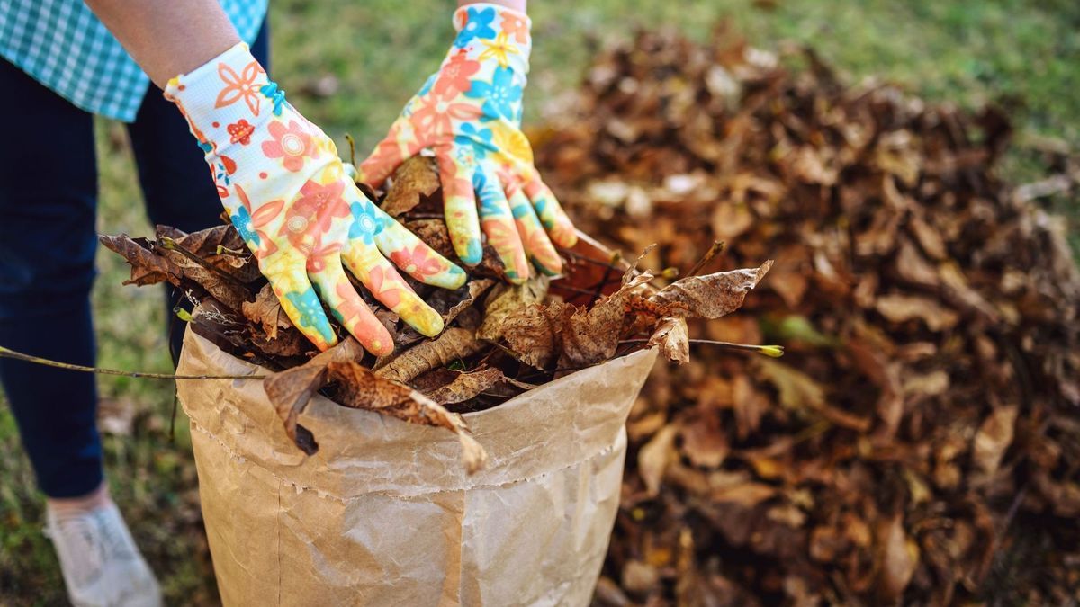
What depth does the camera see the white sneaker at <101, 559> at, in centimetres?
103.9 cm
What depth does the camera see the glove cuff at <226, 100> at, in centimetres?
72.0 cm
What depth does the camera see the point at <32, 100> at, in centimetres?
85.6 cm
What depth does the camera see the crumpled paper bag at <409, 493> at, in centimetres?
71.1 cm
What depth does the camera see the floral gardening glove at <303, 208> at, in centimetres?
74.0 cm
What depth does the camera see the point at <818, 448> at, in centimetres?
121.5 cm
